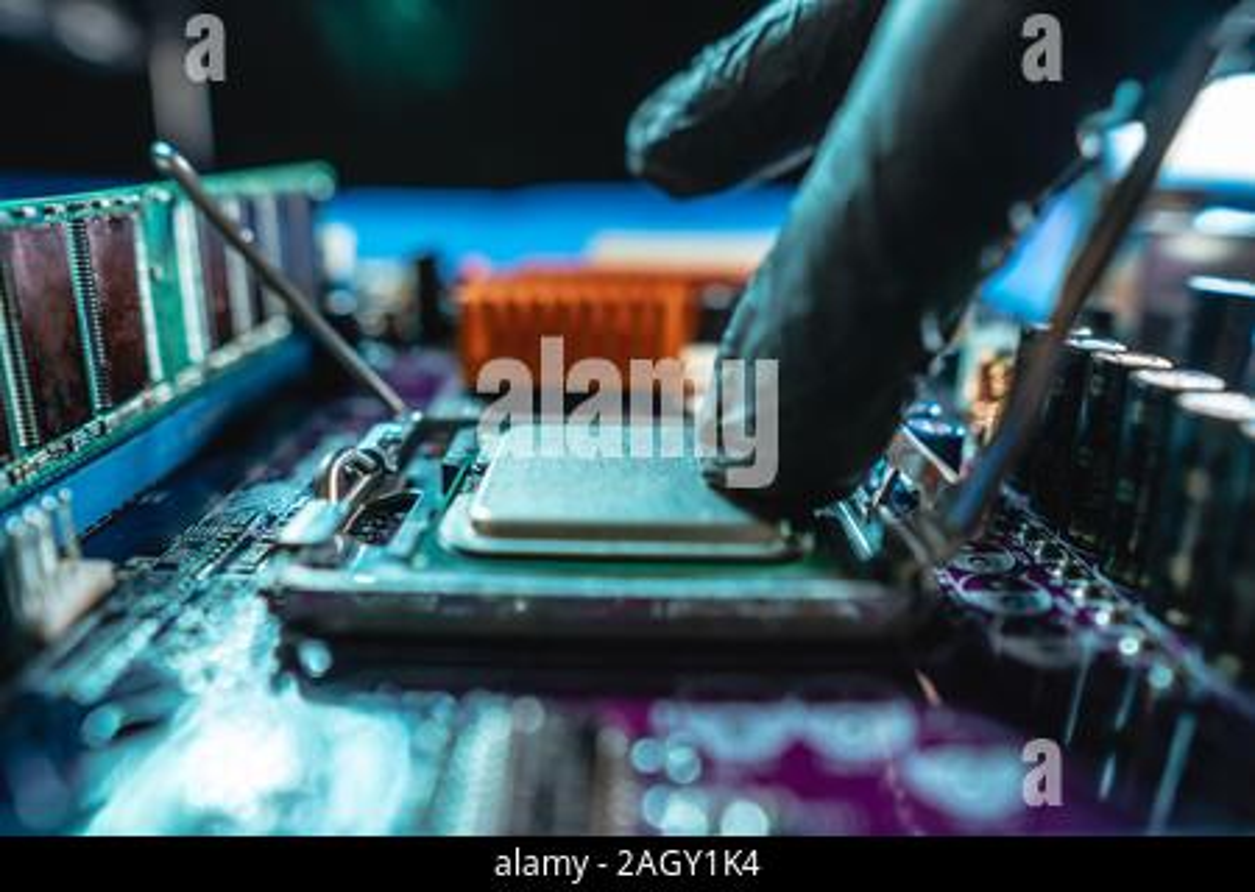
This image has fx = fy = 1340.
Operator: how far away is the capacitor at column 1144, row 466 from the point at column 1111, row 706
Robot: around 2.4 cm
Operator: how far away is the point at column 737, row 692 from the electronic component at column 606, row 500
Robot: around 2.3 cm
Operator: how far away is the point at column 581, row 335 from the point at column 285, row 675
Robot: around 8.6 cm
